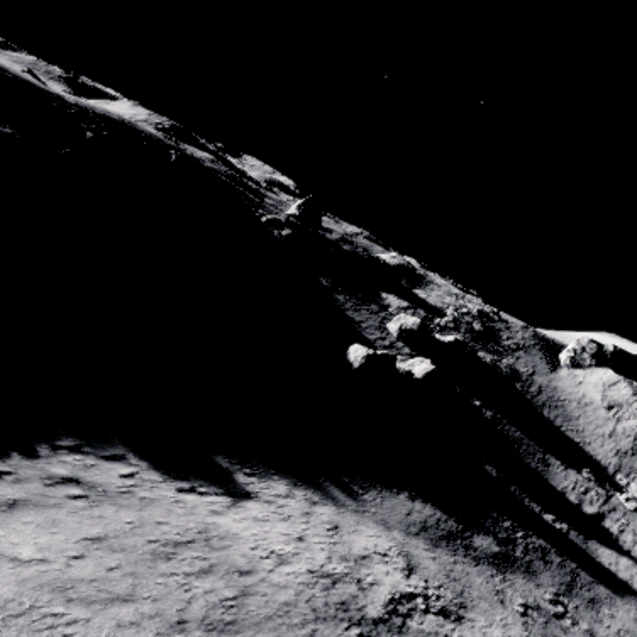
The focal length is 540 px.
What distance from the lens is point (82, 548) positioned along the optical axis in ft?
39.5

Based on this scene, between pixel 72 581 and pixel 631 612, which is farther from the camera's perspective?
pixel 631 612

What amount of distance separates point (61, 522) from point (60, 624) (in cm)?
329

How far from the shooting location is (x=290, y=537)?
16.9 m

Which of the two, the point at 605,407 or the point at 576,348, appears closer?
the point at 605,407

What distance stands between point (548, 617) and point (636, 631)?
6823 millimetres

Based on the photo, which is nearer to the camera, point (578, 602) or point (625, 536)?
point (578, 602)

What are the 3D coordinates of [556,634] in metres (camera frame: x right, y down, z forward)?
(9.75, 13.01, 20.64)

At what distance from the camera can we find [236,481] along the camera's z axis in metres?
18.9

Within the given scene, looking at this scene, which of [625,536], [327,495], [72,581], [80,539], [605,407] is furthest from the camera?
[605,407]

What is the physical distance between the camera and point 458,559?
74.0 ft

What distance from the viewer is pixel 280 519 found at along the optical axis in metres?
17.8

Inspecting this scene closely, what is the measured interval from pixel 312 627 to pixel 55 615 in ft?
21.0

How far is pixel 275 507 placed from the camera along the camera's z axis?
18451 mm

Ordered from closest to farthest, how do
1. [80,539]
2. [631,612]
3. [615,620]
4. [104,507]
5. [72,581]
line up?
[72,581] < [80,539] < [104,507] < [615,620] < [631,612]

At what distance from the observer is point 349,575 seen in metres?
16.5

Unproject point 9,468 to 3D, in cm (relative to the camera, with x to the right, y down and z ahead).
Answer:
(-819, 404, 1362)

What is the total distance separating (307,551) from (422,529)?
8.86 metres

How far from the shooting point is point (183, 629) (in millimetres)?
10997

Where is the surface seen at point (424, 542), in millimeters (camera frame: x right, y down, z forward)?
(4599, 9866, 22388)

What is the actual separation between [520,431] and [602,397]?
10.7 metres

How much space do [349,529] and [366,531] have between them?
39.6 inches

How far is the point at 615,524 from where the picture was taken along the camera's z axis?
32521 millimetres
